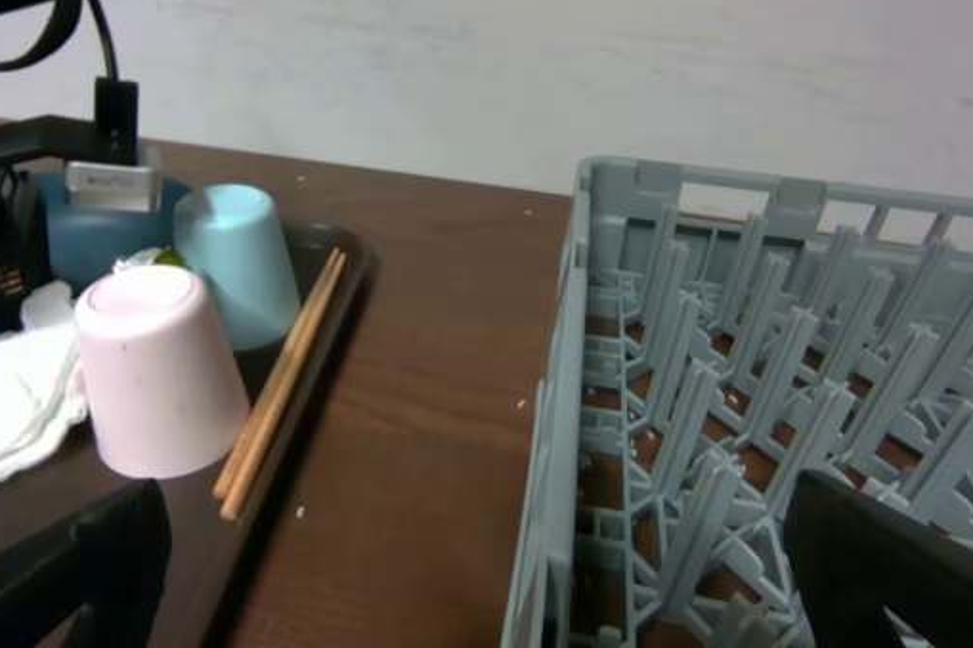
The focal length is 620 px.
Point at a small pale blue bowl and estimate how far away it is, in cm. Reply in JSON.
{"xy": [230, 239], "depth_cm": 34.4}
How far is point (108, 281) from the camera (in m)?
0.287
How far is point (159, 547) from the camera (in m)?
0.095
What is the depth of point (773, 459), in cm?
33.6
